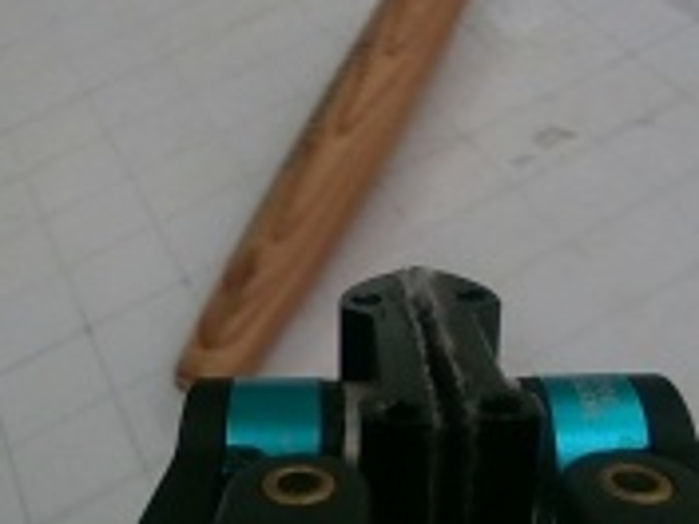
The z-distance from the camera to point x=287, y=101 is 0.223 m.
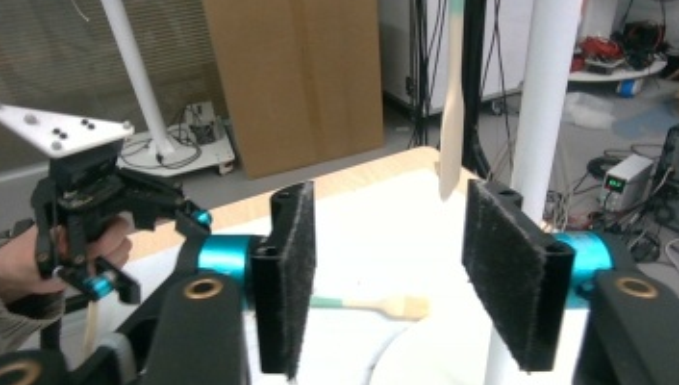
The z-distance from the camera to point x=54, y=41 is 2.144 m.
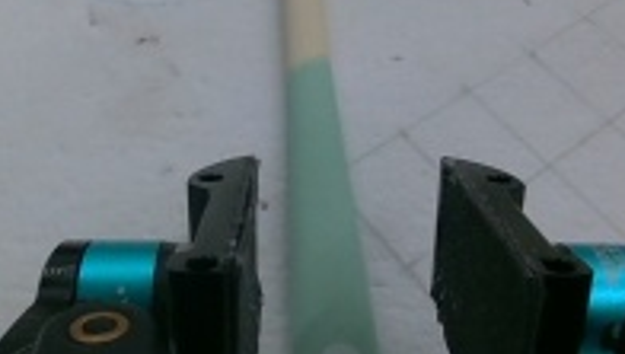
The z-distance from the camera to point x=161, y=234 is 0.130 m.
